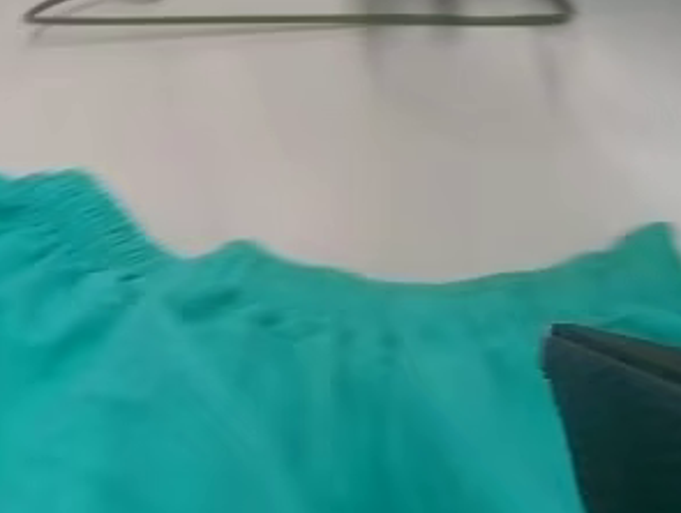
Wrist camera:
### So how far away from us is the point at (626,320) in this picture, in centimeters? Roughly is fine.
The camera is 26 centimeters from the point at (626,320).

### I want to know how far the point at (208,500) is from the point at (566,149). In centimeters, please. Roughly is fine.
Close to 21 centimeters.

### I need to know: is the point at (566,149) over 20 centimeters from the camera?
Yes.

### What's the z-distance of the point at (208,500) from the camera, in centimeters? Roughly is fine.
It's roughly 22 centimeters from the lens.

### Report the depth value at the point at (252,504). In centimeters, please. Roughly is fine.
About 22 centimeters.

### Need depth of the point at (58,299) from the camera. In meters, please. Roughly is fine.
0.28 meters.

